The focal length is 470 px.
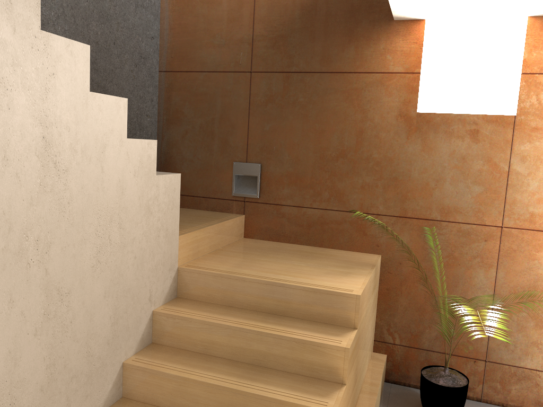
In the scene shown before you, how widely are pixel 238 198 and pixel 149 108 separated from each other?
3.25 ft

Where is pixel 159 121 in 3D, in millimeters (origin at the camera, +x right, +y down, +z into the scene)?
(-900, -665, 3791)

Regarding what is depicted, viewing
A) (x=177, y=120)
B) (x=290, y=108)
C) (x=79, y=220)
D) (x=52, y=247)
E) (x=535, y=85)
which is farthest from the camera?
(x=177, y=120)

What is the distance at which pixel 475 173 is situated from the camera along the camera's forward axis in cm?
307

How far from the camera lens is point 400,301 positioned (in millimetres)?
3310

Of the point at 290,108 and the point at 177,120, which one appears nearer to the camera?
the point at 290,108

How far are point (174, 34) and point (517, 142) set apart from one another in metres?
2.59

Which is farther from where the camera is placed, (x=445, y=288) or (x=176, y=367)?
(x=445, y=288)

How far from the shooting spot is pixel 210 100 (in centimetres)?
363

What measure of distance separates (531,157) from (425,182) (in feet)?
2.14

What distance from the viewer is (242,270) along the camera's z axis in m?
2.71

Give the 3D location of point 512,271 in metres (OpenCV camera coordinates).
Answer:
(1.57, 0.44, 3.06)

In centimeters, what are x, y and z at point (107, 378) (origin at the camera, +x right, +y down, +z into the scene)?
(-76, 81, 219)

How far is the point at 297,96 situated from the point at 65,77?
1923 mm

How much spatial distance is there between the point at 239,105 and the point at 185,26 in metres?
0.76

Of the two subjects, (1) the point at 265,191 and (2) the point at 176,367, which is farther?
(1) the point at 265,191

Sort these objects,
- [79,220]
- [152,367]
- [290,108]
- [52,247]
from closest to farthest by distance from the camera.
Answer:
[52,247], [79,220], [152,367], [290,108]

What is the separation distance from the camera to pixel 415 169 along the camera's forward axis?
10.5 ft

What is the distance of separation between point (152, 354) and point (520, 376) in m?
2.39

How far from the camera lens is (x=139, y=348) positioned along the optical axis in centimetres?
242

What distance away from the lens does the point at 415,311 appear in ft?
10.8

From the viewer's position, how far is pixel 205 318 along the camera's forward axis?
7.96ft

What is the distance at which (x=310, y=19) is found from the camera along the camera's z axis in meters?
3.32
